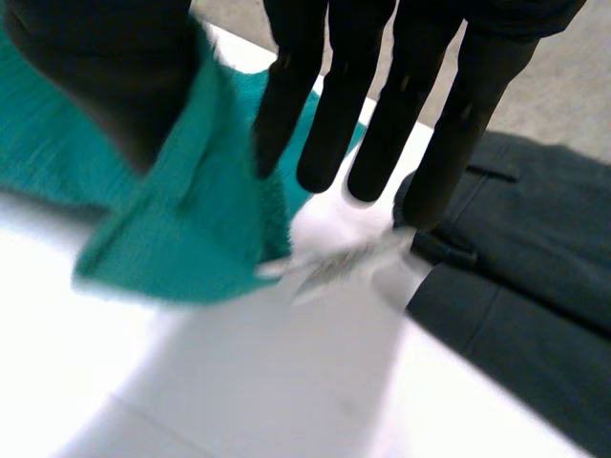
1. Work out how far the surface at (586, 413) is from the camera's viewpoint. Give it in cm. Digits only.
15.8
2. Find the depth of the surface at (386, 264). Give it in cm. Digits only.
22.2
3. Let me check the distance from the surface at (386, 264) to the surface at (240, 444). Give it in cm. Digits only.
13.4
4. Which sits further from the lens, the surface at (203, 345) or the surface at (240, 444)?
surface at (203, 345)
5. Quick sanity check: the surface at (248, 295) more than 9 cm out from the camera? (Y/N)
Y
